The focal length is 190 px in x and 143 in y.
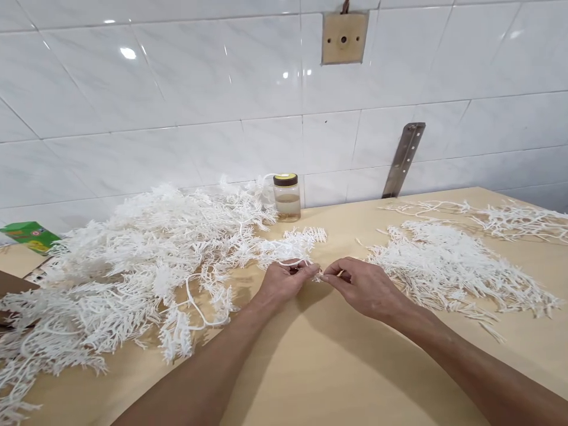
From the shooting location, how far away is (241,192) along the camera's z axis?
515 mm

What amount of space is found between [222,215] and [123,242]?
203mm

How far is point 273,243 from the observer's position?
1.230 feet

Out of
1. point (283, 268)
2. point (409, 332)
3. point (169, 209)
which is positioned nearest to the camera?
point (409, 332)

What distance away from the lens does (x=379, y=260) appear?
1.337ft

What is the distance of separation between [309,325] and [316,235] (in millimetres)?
257

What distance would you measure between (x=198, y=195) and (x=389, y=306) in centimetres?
49.7

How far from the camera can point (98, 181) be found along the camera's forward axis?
0.48 m

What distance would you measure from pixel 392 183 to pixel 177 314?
28.52 inches

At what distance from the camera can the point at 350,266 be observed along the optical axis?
29.6 cm

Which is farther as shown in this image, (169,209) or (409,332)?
(169,209)

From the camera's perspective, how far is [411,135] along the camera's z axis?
529 millimetres

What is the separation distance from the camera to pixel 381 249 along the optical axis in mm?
442

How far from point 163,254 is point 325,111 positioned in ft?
1.81

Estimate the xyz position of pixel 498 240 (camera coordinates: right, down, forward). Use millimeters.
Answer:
(521, 88, 474)

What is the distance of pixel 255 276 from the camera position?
0.41 m

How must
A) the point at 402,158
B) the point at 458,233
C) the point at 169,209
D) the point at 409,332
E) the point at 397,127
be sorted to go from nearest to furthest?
the point at 409,332 → the point at 169,209 → the point at 458,233 → the point at 397,127 → the point at 402,158

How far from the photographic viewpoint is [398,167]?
59.8 centimetres

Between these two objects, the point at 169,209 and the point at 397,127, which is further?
the point at 397,127

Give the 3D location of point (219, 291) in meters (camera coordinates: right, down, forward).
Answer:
(-0.114, 0.185, 0.327)

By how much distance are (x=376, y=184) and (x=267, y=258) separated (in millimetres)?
498

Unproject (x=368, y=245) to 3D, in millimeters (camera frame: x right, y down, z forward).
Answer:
(205, 105, 463)
